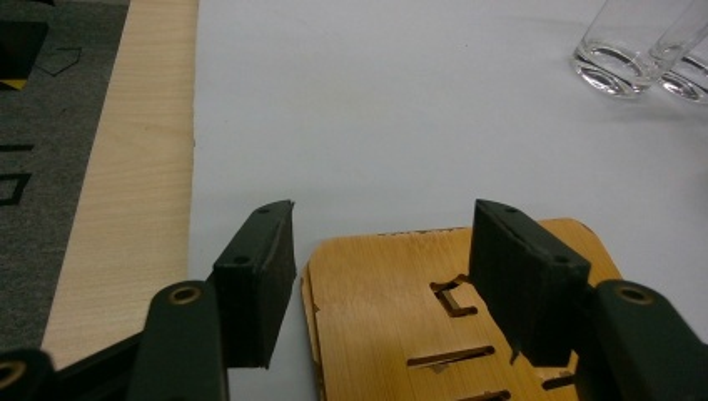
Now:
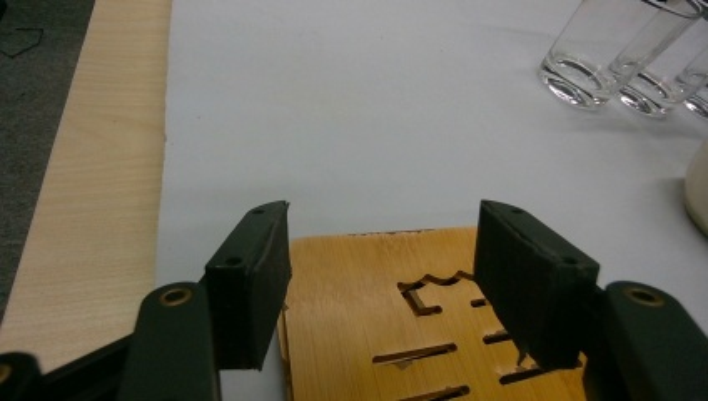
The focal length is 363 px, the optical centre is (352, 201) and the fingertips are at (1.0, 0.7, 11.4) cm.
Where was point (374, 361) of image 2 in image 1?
[409, 364]
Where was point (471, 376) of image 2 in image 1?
[512, 381]
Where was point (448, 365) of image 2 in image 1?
[486, 368]
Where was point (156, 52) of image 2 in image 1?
[184, 61]
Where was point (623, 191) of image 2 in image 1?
[669, 184]
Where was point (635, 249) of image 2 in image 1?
[683, 248]
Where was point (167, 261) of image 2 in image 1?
[199, 264]
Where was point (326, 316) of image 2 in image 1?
[358, 318]
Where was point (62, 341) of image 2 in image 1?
[102, 342]
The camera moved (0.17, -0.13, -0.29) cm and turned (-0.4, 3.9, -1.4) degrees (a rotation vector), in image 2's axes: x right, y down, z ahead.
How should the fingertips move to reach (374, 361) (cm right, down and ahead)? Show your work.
In image 1: (409, 364)
Lens distortion: small
Without the rotation = (409, 364) rotated by (0.4, -3.9, 1.4) degrees = (380, 361)
Disparity in x = 380 − 374 = 6 px, too small to triangulate
Depth by eye ≈ 13.2 cm
Right of the camera = (x − centre x) × depth / focal length = (374 − 352) × 13.2 / 363 = 0.8 cm
Down from the camera = (y − centre y) × depth / focal length = (361 − 201) × 13.2 / 363 = 5.8 cm
From the fingertips = (right, down, depth) − fingertips = (0.8, 5.8, 13.2) − (1.0, 0.7, 11.4) = (-0.2, 5.1, 1.8) cm
Between the fingers? no
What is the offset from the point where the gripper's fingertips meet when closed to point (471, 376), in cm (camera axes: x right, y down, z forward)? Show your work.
In image 1: (512, 381)
Lens distortion: small
Without the rotation = (512, 381) rotated by (0.4, -3.9, 1.4) degrees = (479, 377)
Disparity in x = 479 − 471 = 8 px, too small to triangulate
Depth by eye ≈ 13.7 cm
Right of the camera = (x − centre x) × depth / focal length = (471 − 352) × 13.7 / 363 = 4.5 cm
Down from the camera = (y − centre y) × depth / focal length = (376 − 201) × 13.7 / 363 = 6.6 cm
From the fingertips = (right, down, depth) − fingertips = (4.5, 6.6, 13.7) − (1.0, 0.7, 11.4) = (3.5, 5.9, 2.3) cm
Between the fingers? no
